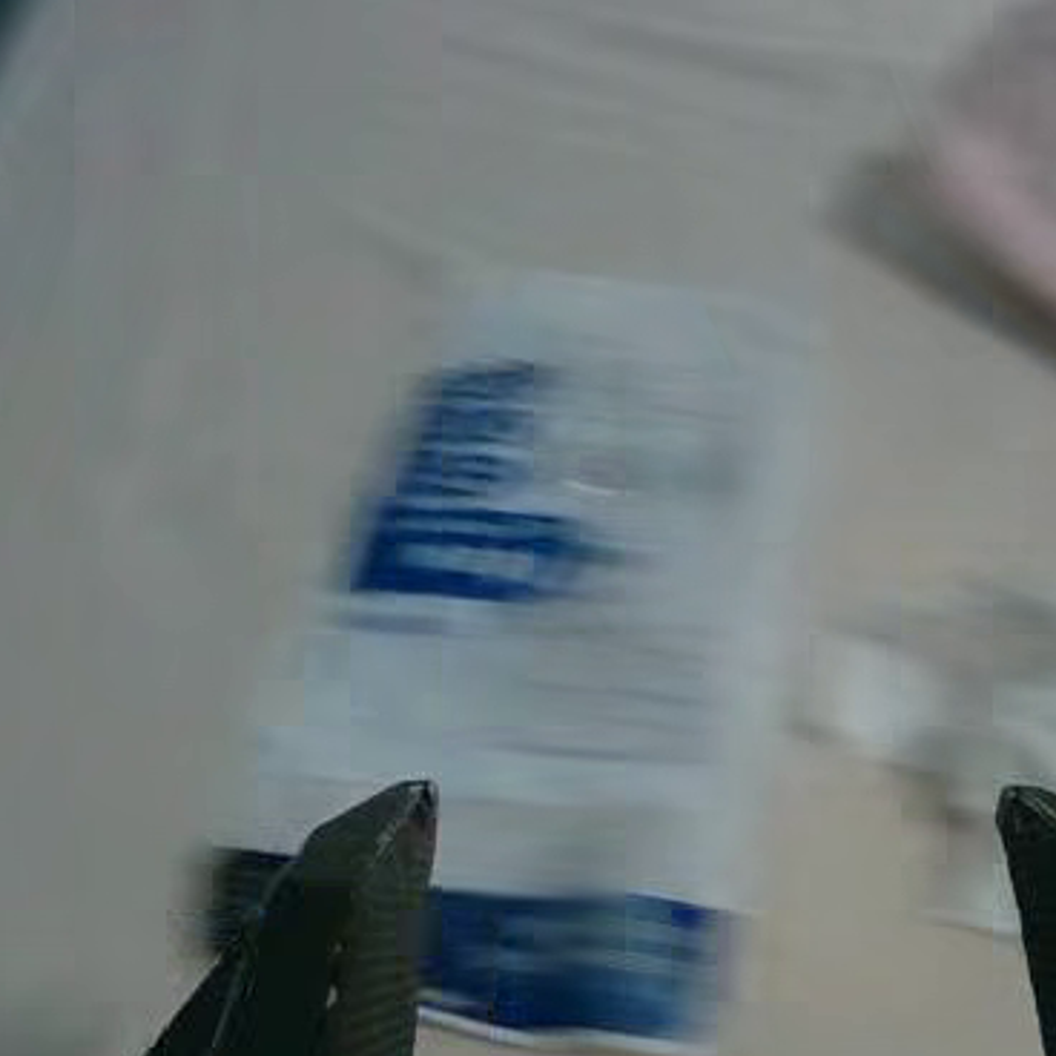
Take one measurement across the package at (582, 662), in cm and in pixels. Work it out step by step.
True span ≈ 17.2 cm
Endpoints: (311, 617), (775, 695)
Apparent span = √((775 - 311)² + (695 - 617)²) = 471 px
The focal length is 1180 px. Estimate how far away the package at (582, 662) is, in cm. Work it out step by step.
Depth = focal length × true span / apparent span = 1180 × 17.2 / 471 = 43.1 cm
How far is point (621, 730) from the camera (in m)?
0.387
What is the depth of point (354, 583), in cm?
43.7
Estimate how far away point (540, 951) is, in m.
0.348
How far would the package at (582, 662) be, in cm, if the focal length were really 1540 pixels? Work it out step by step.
Depth = focal length × true span / apparent span = 1540 × 17.2 / 471 = 56.2 cm
